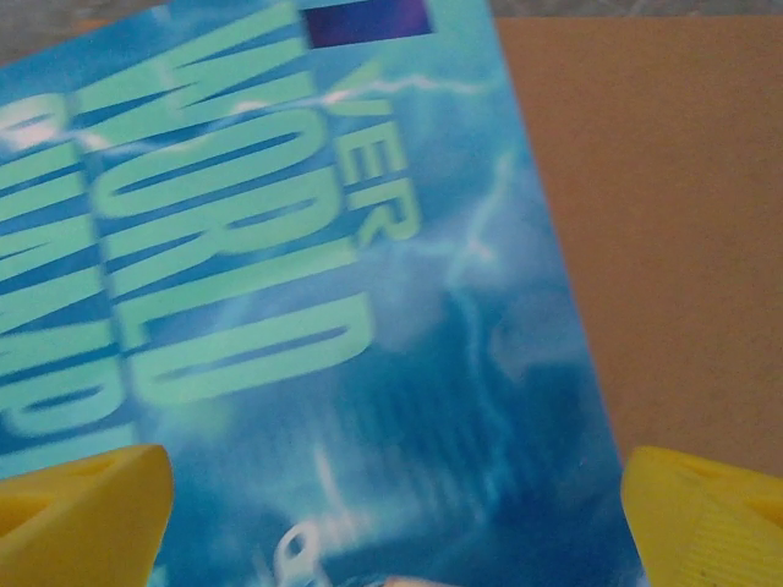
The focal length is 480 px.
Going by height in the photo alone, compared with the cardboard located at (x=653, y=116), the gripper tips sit lower.
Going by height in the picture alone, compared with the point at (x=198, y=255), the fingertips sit lower.
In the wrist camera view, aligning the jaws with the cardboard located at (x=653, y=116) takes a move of 9.1 cm right and 5.4 cm up.
